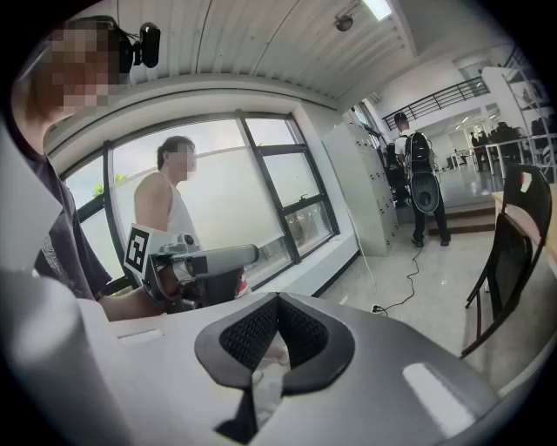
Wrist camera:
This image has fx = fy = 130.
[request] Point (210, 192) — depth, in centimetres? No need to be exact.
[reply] 126
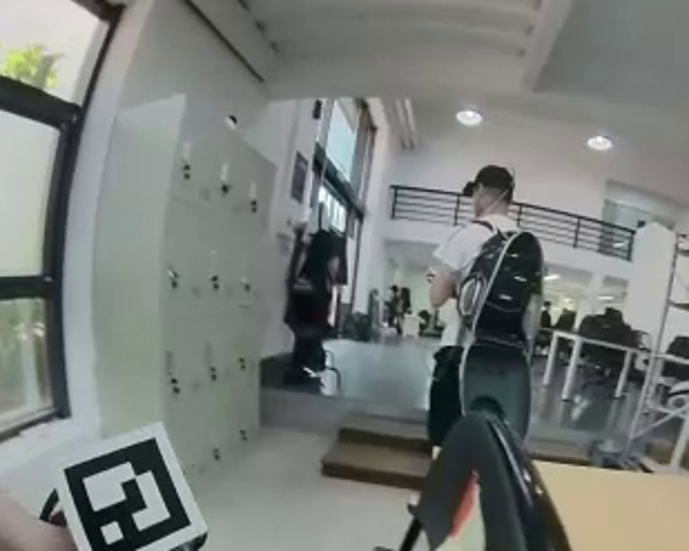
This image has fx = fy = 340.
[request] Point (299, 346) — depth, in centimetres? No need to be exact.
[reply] 279
